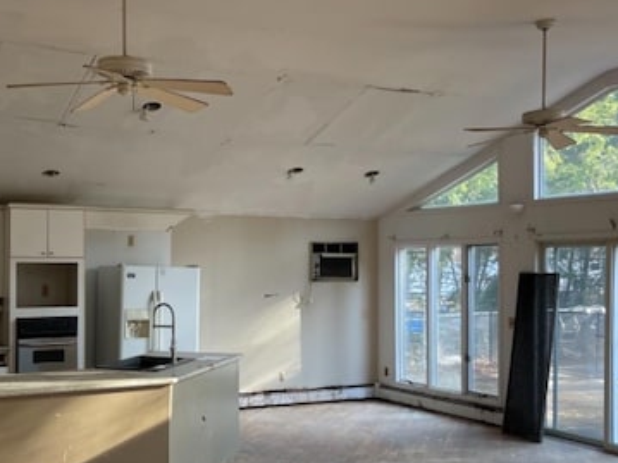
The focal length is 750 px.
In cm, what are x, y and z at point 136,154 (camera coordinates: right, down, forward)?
(-151, -68, 643)

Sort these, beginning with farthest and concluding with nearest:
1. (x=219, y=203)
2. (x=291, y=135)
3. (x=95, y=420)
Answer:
(x=219, y=203), (x=291, y=135), (x=95, y=420)

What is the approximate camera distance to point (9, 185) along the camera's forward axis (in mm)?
6542

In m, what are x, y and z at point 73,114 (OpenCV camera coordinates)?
(-1.81, -0.90, 5.58)

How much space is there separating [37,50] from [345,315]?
5.20 meters

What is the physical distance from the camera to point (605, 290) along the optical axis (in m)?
6.75

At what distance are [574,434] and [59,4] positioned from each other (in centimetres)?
568

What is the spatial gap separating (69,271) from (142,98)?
2274 mm

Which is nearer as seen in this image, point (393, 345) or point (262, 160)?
point (262, 160)

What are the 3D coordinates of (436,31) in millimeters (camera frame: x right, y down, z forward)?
(828, -1318, 5134)

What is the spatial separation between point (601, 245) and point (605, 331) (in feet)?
2.44

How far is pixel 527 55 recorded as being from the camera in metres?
5.88

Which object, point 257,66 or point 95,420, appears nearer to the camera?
point 95,420

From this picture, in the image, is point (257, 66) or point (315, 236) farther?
point (315, 236)

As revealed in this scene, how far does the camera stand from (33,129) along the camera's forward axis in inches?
224

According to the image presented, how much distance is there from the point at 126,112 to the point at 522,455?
432 centimetres

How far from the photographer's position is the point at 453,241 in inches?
322

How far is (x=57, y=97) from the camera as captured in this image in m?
5.32

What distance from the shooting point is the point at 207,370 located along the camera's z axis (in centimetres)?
531

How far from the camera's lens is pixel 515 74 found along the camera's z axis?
6.26 metres

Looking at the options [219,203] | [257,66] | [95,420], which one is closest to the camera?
[95,420]

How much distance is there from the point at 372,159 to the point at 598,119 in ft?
6.55

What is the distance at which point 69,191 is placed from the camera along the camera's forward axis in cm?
690
